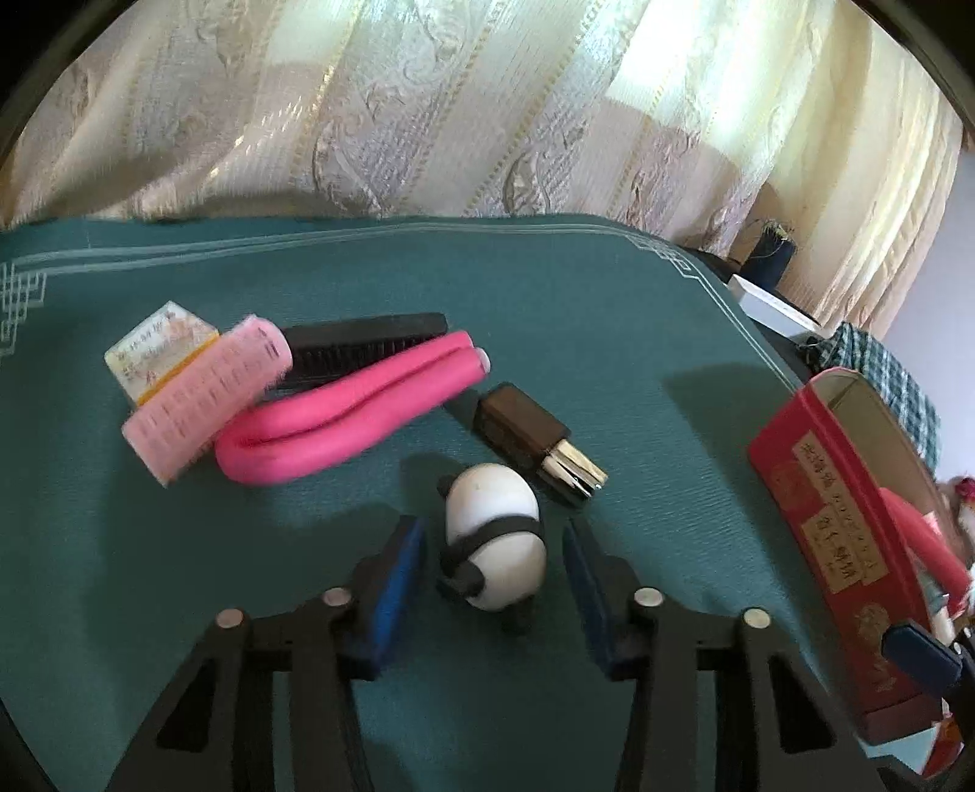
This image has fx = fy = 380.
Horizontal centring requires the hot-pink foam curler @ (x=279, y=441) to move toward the right.
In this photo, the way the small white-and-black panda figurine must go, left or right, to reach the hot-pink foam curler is left.
